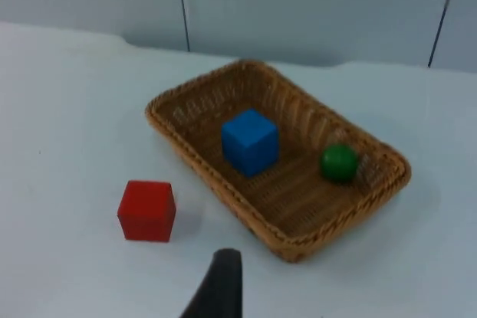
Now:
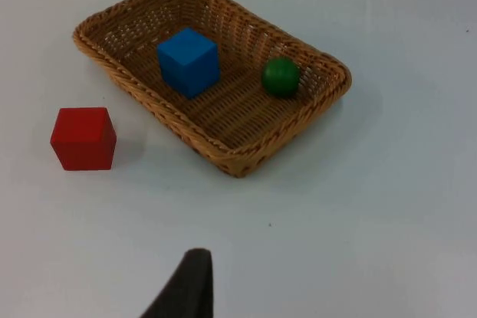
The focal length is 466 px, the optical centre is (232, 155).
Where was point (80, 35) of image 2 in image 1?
[152, 111]
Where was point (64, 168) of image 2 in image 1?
[126, 237]
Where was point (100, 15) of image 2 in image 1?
[171, 92]
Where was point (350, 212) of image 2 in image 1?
[405, 311]
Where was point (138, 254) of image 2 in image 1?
out of view
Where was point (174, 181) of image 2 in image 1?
hidden
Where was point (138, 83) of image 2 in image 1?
[202, 161]
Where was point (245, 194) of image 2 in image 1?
[298, 280]
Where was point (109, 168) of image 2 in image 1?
[167, 240]
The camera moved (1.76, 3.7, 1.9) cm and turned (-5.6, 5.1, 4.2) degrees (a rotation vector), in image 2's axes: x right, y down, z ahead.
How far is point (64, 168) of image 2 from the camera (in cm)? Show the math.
Same point in image 1: (126, 237)
Lens distortion: small
With the camera's turn undone = (126, 237) rotated by (5.6, -5.1, -4.2) degrees = (88, 201)
Parallax in y = 201 - 168 = 33 px
Pixels from centre = 201 - 155 = 46 px
Depth = (focal length * move down - pixels from centre * move ahead) / parallax = (466 * 3.7 - 46 * 1.9) / 33 = (1724.2 - 87.4) / 33 = 1636.8 / 33 = 49.6 cm
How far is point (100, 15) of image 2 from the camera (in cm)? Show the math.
Same point in image 1: (171, 92)
Lens distortion: small
With the camera's turn undone = (171, 92) rotated by (5.6, -5.1, -4.2) degrees = (120, 50)
Parallax in y = 50 - 15 = 35 px
Pixels from centre = 50 - 155 = -105 px
Depth = (focal length * move down - pixels from centre * move ahead) / parallax = (466 * 3.7 - (-105) * 1.9) / 35 = (1724.2 - (-199.5)) / 35 = 1923.7 / 35 = 55.0 cm
